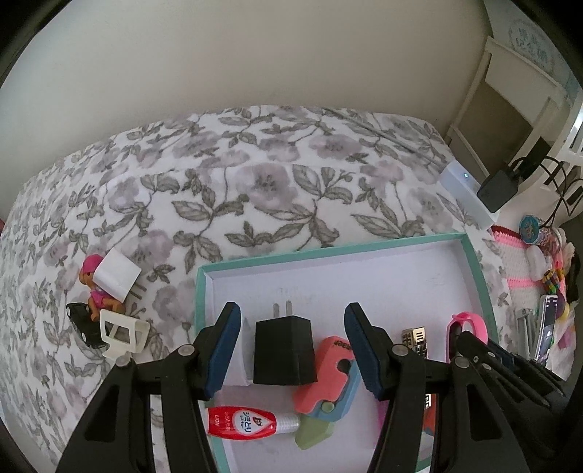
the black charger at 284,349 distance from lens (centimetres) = 14.9
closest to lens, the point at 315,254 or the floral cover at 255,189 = point at 315,254
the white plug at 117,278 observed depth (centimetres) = 16.7
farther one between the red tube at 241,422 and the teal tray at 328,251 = teal tray
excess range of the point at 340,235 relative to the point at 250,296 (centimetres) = 3.3
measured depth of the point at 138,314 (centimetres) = 18.7
